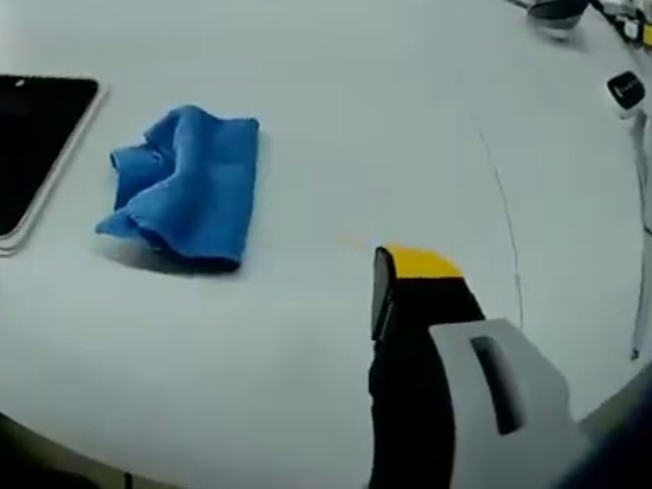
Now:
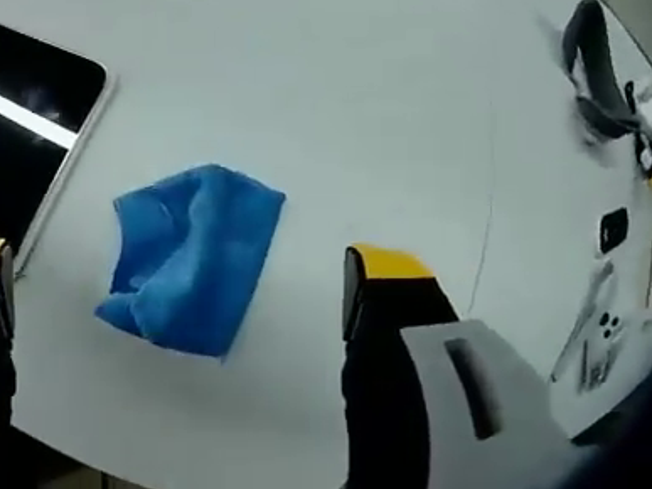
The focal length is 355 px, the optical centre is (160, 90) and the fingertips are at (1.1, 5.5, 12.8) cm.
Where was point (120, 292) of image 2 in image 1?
[120, 209]
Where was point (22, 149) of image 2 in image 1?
[27, 151]
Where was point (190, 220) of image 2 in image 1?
[176, 148]
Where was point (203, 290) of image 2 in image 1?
[197, 193]
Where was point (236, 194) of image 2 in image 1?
[214, 126]
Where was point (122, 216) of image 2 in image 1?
[118, 162]
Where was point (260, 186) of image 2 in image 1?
[235, 122]
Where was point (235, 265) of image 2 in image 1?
[226, 182]
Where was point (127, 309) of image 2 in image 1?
[126, 218]
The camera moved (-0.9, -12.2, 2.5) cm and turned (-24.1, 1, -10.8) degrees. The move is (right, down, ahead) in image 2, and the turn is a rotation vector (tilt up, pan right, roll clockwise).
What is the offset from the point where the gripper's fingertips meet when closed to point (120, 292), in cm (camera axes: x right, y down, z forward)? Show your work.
Match in image 1: (120, 209)
Lens distortion: too large to triangulate
Depth by eye ≈ 16.5 cm
Right of the camera ≈ -2.1 cm
Down from the camera ≈ 10.7 cm
From the fingertips = (right, down, depth) − fingertips = (-2.1, 10.7, 16.5) − (1.1, 5.5, 12.8) = (-3.2, 5.2, 3.7) cm
Would the fingertips close on that exact spot? no
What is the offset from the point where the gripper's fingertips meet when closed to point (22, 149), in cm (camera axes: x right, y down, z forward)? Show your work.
Match in image 1: (27, 151)
Lens distortion: small
Without the rotation = (27, 151) rotated by (24.1, -1, 10.8) degrees = (21, -28)
Disparity in y = -28 − 149 = -177 px
Pixels from centre = -28 − 90 = -118 px
Depth = (focal length × move down − pixels from centre × move ahead) ÷ disparity = (355 × (-12.2) − (-118) × 2.5) ÷ (-177) = (-4331 − (-295)) ÷ (-177) = -4036 ÷ (-177) = 22.8 cm
Right of the camera ≈ -9.5 cm
Down from the camera ≈ 4.0 cm
From the fingertips = (right, down, depth) − fingertips = (-9.5, 4.0, 22.8) − (1.1, 5.5, 12.8) = (-10.6, -1.5, 10.0) cm
Would the fingertips close on that exact spot? no
